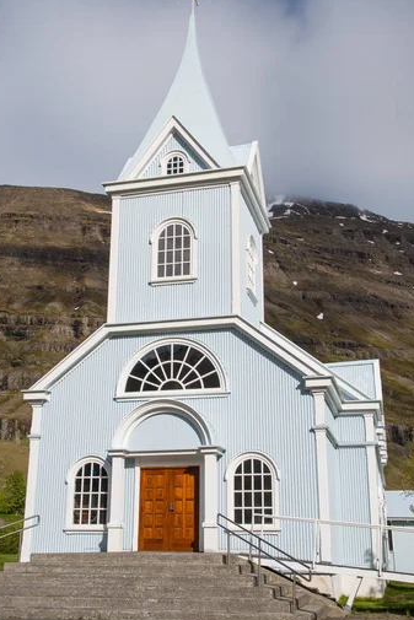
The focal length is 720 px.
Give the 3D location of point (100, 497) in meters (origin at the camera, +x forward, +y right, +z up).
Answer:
(18.99, -2.84, -5.00)

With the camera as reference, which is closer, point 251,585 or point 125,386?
point 251,585

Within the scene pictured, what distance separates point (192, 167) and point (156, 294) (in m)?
4.15

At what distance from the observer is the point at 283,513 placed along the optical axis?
17.5 metres

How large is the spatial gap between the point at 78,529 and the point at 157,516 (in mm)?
2164

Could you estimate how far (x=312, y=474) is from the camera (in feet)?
57.6

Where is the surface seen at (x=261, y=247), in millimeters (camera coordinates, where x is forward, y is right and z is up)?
(24911, 1870, 2170)

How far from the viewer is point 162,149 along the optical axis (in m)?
22.4

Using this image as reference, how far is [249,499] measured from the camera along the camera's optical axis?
706 inches

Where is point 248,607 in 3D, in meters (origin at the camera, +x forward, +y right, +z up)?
(13.44, 0.78, -5.58)

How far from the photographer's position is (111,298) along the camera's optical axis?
21.1 meters

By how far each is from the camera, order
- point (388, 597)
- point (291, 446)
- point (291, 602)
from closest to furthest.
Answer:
point (291, 602) < point (291, 446) < point (388, 597)

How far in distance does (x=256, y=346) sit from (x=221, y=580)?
254 inches

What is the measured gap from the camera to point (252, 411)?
1858cm

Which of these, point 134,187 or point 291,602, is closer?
point 291,602

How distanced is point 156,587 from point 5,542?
23146 millimetres

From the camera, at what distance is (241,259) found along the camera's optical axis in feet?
68.6

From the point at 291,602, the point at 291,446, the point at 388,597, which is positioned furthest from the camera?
the point at 388,597

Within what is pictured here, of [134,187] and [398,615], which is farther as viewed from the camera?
[134,187]

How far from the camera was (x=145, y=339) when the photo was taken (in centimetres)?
2034

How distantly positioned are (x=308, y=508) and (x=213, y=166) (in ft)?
33.6

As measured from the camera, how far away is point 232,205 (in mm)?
20988

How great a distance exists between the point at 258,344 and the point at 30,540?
803 centimetres
